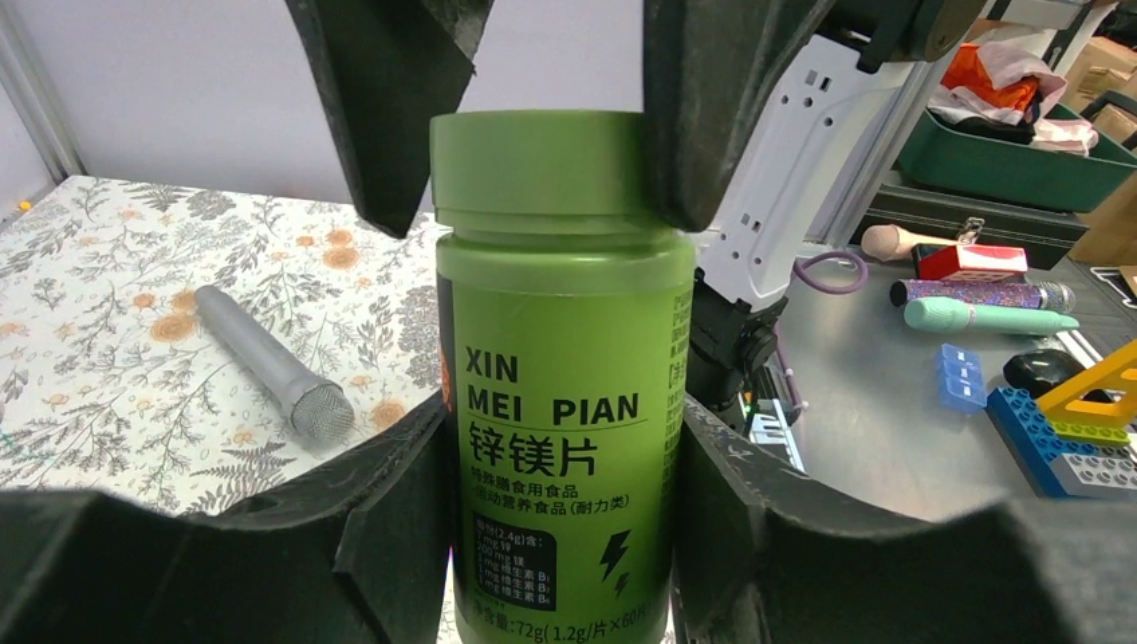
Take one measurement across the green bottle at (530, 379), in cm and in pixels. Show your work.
Real size ~ 4.4 cm
Edge pixels: (444, 384), (684, 371)
Size in pixels = sqrt((684 - 444)**2 + (384 - 371)**2) = 240 px
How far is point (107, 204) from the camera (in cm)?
68.6
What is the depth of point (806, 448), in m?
0.559
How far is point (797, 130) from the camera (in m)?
0.384
